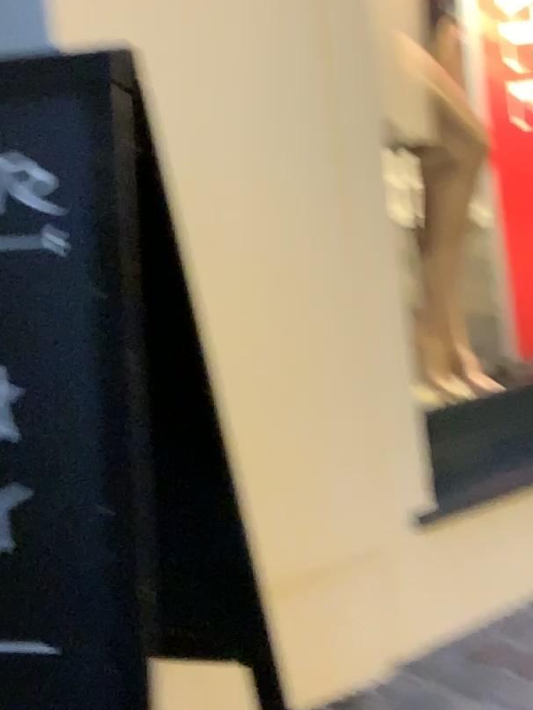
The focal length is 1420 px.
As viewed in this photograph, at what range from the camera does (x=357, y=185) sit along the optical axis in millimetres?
2639

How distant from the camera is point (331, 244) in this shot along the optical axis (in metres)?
2.62

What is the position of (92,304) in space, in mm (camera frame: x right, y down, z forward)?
(-217, -64, 1791)

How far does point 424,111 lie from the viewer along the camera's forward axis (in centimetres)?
339

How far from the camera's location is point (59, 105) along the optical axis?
179 centimetres

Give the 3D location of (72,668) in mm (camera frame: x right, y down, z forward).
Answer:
(-242, 392, 1839)

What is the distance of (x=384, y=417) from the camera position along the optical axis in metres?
2.75

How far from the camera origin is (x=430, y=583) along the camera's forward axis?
2838mm

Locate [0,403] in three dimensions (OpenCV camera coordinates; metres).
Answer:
(-0.34, 0.06, 1.85)

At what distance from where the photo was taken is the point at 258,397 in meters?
2.55

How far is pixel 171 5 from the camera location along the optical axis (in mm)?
2388

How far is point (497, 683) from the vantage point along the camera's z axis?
8.63 feet
